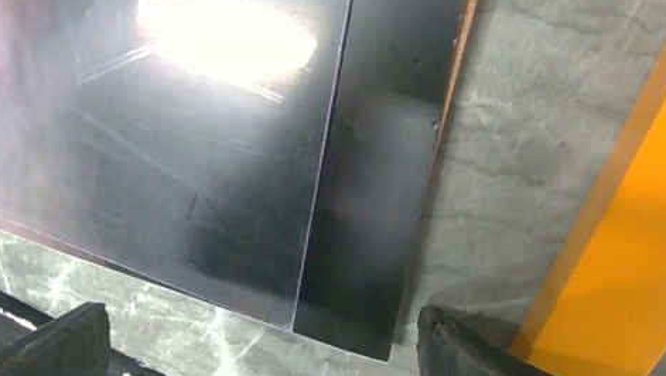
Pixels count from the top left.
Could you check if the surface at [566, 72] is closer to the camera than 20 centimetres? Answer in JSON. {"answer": true}
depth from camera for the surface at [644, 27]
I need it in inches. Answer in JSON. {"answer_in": 4.3}
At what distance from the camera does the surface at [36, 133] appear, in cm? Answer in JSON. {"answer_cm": 16.3}
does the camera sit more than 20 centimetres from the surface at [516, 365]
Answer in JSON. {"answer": false}
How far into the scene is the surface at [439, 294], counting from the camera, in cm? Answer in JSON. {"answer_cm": 14.7}
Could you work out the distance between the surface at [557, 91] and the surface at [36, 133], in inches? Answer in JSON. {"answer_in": 5.1}
